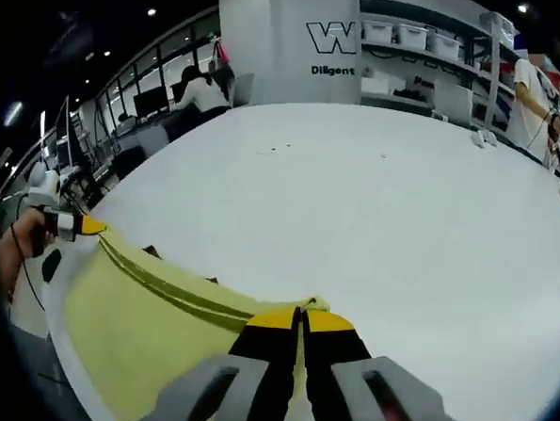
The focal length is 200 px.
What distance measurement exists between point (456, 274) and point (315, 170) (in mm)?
260

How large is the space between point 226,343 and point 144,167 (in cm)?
59.5

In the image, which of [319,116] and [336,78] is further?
[336,78]

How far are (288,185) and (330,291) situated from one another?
0.593 feet

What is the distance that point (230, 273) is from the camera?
0.191m

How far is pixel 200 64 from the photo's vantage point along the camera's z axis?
2.602 metres

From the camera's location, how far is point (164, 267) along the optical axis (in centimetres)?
18.0

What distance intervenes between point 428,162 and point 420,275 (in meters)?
0.293

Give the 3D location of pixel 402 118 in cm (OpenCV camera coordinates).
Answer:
(46.4, -36.6, 60.5)

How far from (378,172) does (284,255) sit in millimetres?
220

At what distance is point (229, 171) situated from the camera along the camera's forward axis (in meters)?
0.366

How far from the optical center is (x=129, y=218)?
30.2cm

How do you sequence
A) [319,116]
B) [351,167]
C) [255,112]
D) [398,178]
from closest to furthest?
[398,178] → [351,167] → [319,116] → [255,112]

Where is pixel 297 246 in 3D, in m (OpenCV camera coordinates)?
(0.019, 0.038, 0.208)

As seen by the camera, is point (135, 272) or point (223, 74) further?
point (223, 74)

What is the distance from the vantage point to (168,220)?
0.275 m

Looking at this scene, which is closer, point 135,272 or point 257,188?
point 135,272

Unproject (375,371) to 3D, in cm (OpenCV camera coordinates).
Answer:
(3.1, 5.5, 4.5)

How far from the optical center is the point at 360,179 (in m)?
0.291

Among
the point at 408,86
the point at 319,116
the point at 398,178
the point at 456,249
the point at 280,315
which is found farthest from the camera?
the point at 408,86

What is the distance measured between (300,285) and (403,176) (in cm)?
25.7

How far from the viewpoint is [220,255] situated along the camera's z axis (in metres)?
0.211

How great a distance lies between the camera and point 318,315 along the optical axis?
0.093 meters
